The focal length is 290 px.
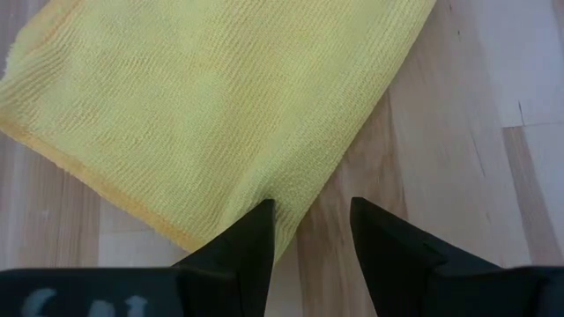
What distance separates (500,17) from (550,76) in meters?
0.03

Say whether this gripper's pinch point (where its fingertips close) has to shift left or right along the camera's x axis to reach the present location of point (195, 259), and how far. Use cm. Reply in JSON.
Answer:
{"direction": "left", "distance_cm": 3.0}

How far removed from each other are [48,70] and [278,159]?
0.11 m

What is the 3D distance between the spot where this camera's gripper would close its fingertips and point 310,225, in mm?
13

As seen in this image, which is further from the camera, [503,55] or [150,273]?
[503,55]

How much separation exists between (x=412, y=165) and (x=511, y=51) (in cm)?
6.9

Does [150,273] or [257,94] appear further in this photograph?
[257,94]

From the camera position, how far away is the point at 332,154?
11.6cm

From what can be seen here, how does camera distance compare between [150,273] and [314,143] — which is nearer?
[150,273]

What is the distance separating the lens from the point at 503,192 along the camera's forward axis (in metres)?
0.12

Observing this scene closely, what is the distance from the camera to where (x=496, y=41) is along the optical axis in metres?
0.13

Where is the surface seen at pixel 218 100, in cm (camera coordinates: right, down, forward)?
(-2.9, -2.6, 12.3)

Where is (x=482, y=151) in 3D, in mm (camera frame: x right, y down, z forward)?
(84, -4, 120)

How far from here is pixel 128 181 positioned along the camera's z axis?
0.12 meters

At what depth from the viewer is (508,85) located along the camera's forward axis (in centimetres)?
12.4

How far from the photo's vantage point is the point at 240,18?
0.412ft

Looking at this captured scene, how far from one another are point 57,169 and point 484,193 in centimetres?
19.0

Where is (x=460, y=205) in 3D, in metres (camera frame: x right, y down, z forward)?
(0.073, 0.018, 0.117)

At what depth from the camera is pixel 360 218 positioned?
0.304 ft

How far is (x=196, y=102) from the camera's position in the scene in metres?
0.12

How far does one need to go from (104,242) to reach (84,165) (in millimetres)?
35

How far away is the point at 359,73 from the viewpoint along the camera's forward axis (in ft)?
0.38

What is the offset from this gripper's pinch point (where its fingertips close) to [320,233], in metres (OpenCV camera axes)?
(0.005, 0.011, 0.009)

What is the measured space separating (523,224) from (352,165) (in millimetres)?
72

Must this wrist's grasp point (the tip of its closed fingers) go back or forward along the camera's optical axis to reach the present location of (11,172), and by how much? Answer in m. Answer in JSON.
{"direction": "forward", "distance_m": 0.025}
